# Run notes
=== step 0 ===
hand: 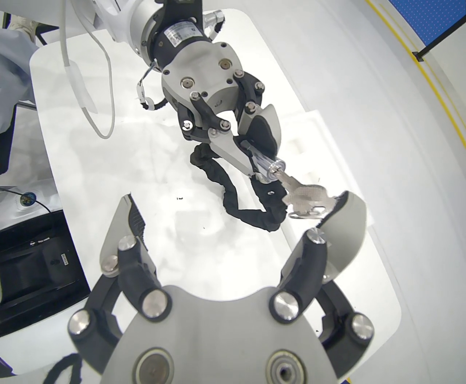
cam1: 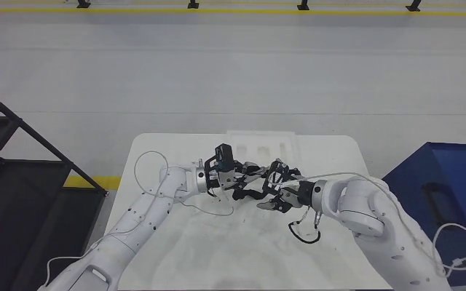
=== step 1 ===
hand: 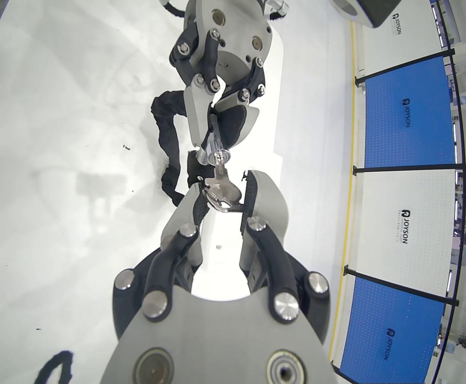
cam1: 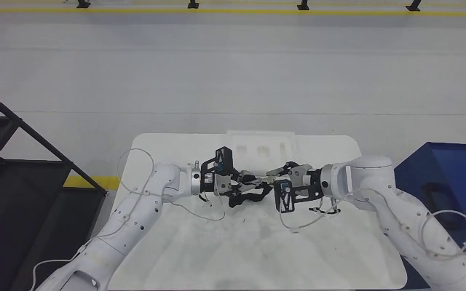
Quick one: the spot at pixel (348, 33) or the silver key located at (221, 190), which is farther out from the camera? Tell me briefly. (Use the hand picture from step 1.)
It would be the spot at pixel (348, 33).
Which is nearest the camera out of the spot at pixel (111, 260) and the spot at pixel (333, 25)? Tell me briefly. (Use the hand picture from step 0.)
The closer one is the spot at pixel (111, 260).
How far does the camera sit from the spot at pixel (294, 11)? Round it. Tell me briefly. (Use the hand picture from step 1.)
Its depth is about 164 centimeters.
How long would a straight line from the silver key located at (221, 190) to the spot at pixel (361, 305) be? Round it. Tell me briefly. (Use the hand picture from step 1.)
I'd say 335 centimeters.
